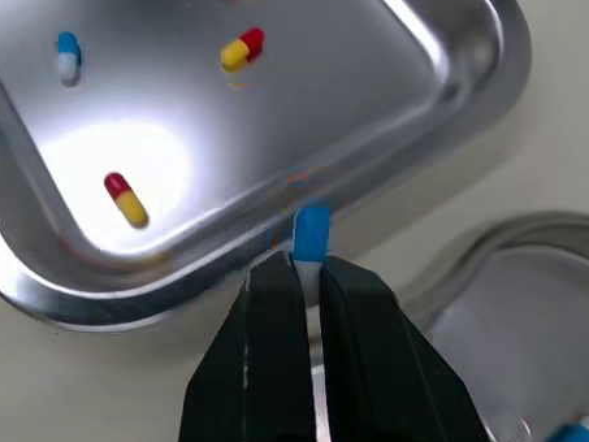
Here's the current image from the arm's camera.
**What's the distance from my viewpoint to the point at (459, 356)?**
Around 6.9 inches

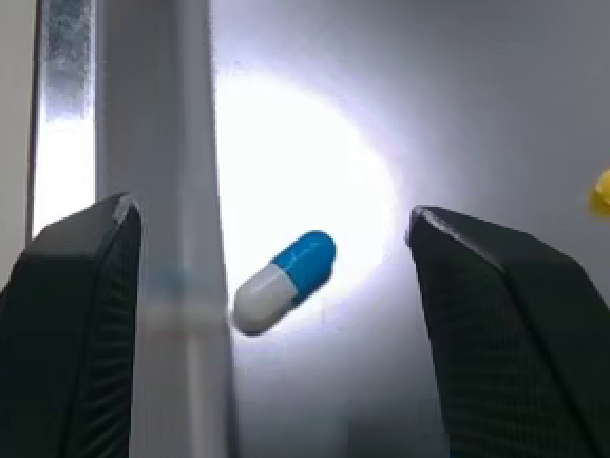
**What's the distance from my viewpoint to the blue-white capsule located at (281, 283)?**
Around 5.8 inches

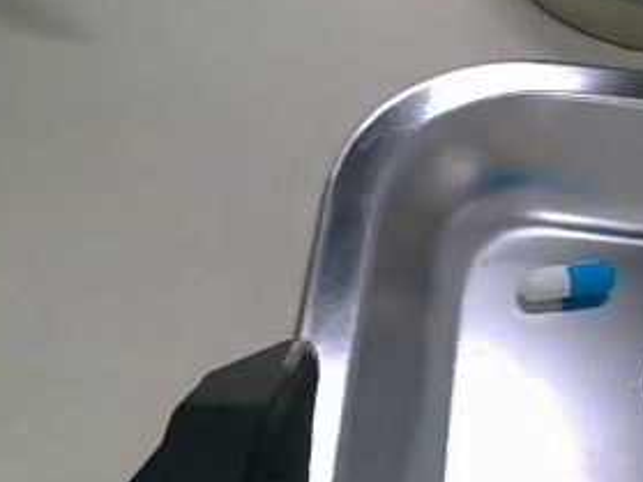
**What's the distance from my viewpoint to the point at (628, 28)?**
Around 9.2 inches

